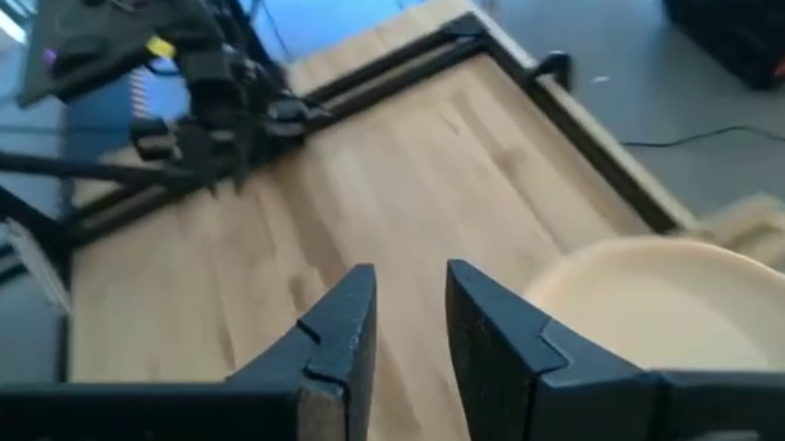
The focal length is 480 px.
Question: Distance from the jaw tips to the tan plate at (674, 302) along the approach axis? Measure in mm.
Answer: 169 millimeters ahead.

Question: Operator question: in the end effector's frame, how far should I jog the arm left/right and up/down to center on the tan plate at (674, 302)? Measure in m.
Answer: Go 0.190 meters to the right and 0.113 meters down.

